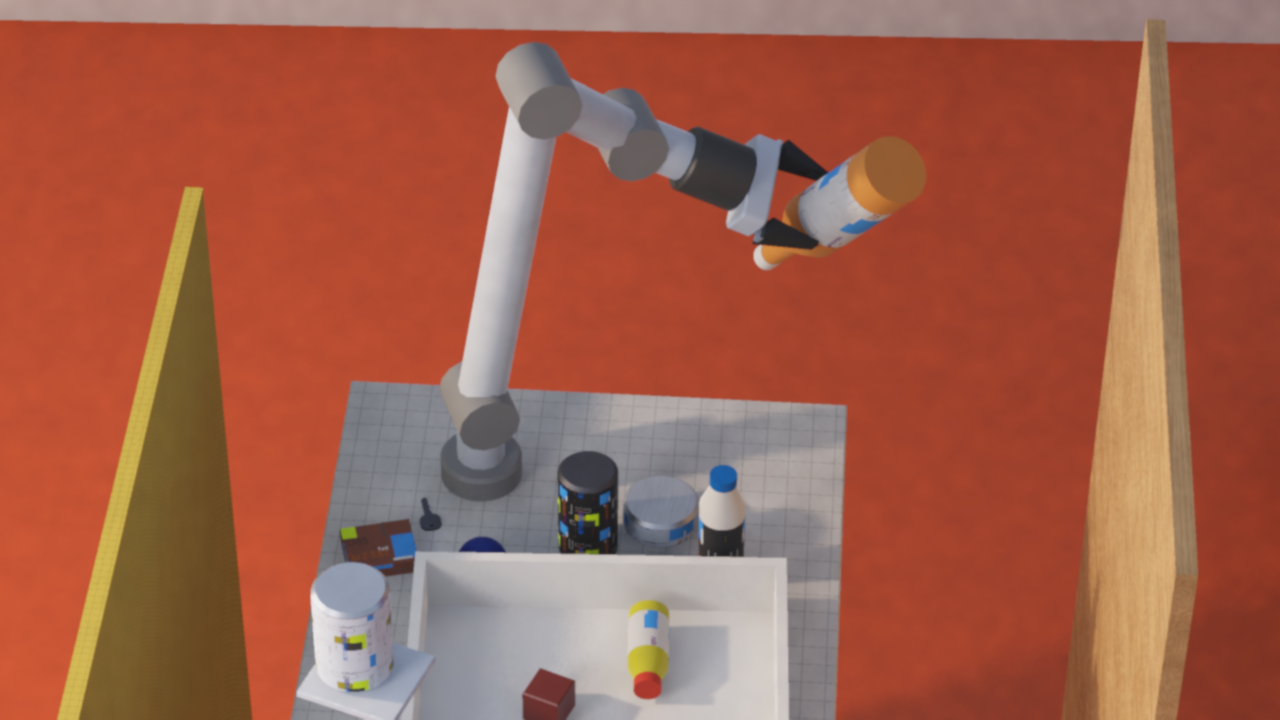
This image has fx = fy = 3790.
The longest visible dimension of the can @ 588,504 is 0.12 m.
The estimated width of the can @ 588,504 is 0.06 m.
